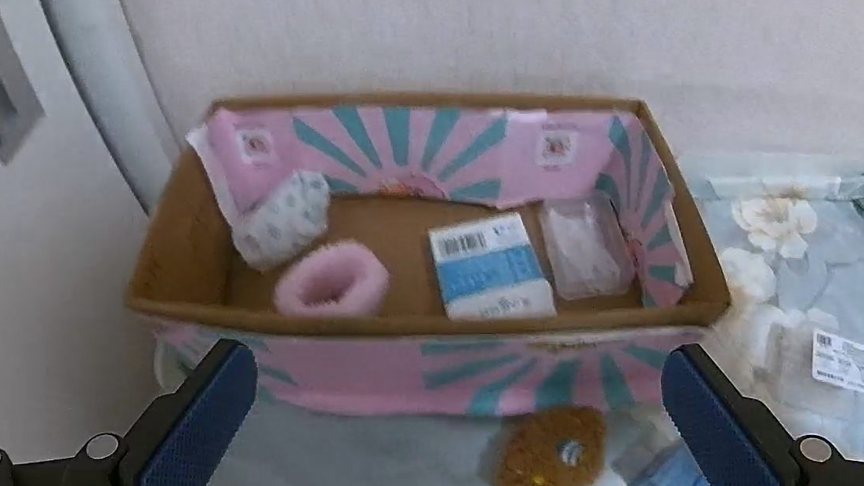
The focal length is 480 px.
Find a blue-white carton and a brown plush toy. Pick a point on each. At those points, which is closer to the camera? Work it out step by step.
Blue-white carton: at (489, 273), depth ≈ 30.0 cm
Brown plush toy: at (547, 462), depth ≈ 24.6 cm
Depths: 24.6 < 30.0
Answer: brown plush toy
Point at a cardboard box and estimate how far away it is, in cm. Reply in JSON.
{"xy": [178, 262], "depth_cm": 25.8}
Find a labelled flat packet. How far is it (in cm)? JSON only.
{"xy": [840, 360], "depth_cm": 28.3}
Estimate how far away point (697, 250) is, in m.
0.252
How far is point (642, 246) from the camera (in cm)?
30.9
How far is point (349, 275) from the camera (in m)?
0.287
